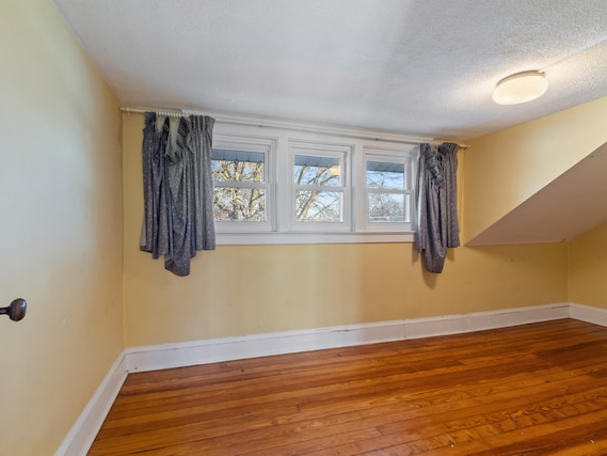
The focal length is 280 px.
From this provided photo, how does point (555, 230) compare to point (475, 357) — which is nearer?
point (475, 357)

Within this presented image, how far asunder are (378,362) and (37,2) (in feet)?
9.79

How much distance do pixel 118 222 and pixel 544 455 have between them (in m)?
2.95

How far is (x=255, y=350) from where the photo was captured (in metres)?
2.46

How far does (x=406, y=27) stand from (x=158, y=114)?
183 cm

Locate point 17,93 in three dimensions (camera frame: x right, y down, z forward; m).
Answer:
(-1.02, -0.48, 0.95)

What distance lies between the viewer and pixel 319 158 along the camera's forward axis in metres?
2.74

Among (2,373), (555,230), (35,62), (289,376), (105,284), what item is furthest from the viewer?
(555,230)

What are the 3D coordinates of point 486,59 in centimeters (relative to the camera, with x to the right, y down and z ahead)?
(104, -96, 161)

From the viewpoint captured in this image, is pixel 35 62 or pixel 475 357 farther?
pixel 475 357

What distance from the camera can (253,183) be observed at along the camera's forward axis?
249cm

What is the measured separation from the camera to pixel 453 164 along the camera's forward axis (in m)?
2.95

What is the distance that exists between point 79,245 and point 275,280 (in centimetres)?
150

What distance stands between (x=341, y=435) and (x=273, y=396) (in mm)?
543

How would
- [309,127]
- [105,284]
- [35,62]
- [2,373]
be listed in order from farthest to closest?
[309,127], [105,284], [35,62], [2,373]

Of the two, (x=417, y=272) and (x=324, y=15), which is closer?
(x=324, y=15)

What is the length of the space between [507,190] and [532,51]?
4.91 feet

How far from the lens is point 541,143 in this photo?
247 centimetres

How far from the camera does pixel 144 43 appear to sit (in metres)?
1.42

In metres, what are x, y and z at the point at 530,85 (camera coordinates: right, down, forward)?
(1.39, -0.87, 1.75)

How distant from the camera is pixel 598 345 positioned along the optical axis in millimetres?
2750

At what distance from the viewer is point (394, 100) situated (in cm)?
212

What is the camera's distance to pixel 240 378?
2.11 metres
